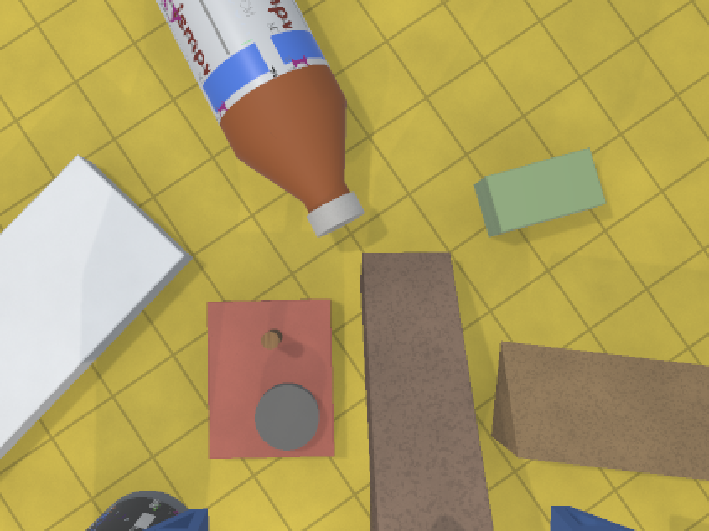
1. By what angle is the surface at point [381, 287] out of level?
35 degrees
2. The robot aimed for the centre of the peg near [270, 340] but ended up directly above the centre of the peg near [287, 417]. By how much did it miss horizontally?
2 inches
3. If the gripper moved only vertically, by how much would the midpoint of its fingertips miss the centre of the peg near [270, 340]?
2 inches
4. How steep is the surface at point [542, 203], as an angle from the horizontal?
0 degrees
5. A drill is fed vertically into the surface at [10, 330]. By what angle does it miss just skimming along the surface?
90 degrees
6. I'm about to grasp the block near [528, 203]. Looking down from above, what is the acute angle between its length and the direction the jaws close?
15 degrees
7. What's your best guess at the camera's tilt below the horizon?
86 degrees
